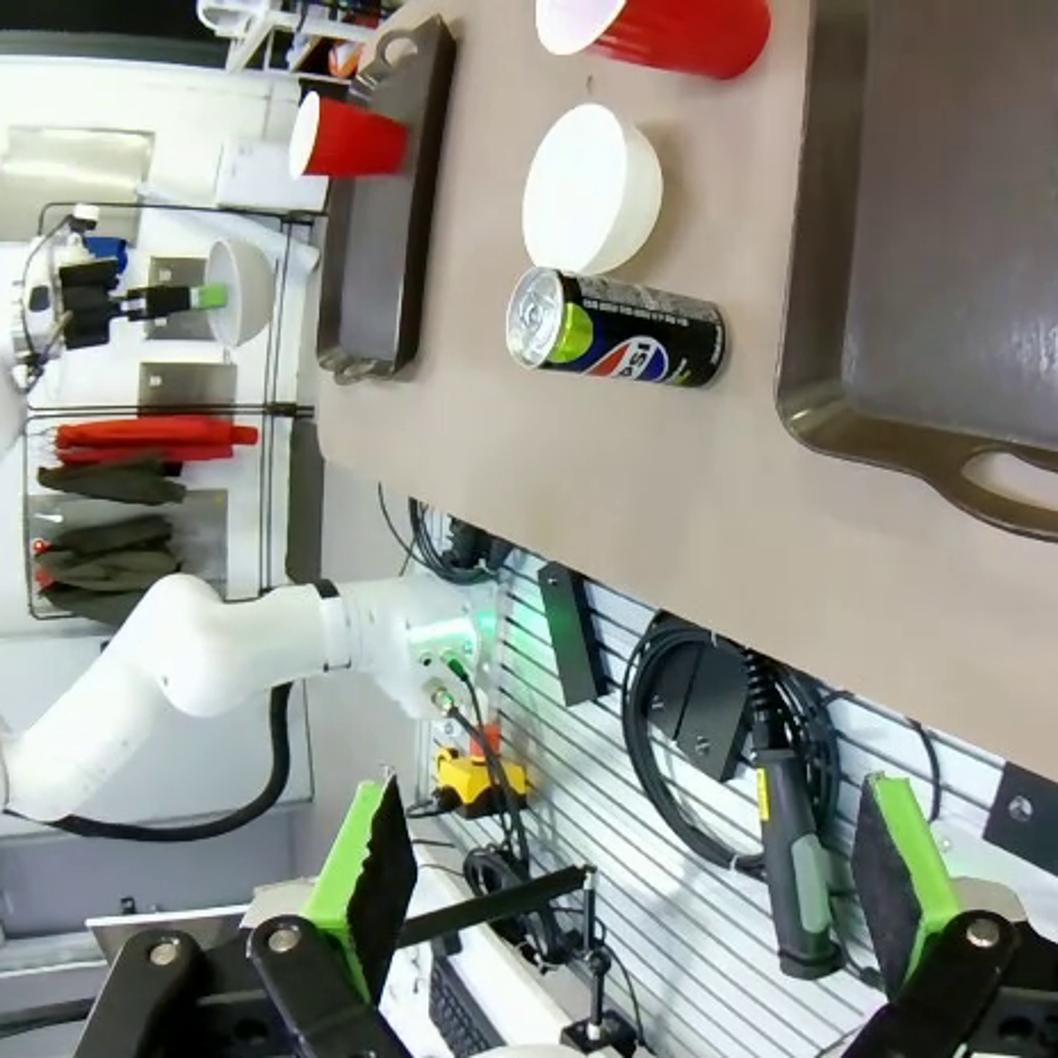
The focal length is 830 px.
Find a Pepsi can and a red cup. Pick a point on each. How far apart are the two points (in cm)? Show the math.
Pepsi can: at (568, 324), depth ≈ 38.8 cm
Red cup: at (714, 39), depth ≈ 39.0 cm
Difference in the image plane ≈ 19.0 cm
Depth difference = 39.0 − 38.8 = 0.2 cm
Total distance = √(difference in the image plane² + depth difference²) = √(19.0² + 0.2²) = 19.0 cm
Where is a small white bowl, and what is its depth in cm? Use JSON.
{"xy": [593, 188], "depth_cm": 46.0}
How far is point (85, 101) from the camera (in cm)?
295.7
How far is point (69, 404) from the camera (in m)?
3.319
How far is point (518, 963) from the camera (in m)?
0.905
